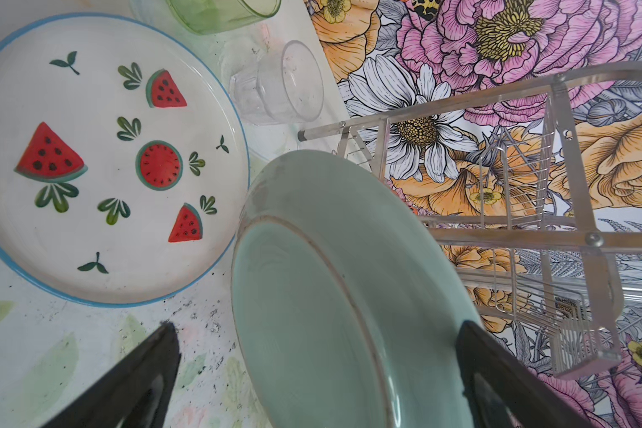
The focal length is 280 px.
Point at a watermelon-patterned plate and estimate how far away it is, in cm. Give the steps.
Pixel: (101, 152)
Endpoints: (62, 296), (137, 22)
Span in pixels = √((137 − 62)² + (296 − 22)²) = 284 px
True span ≈ 19.4 cm
Distance = focal length × true span / span in pixels = 280 × 19.4 / 284 = 19.1 cm
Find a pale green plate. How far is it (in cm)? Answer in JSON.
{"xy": [353, 306], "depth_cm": 11.6}
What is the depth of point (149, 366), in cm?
7.7
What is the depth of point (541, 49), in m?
0.456
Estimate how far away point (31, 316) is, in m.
0.187
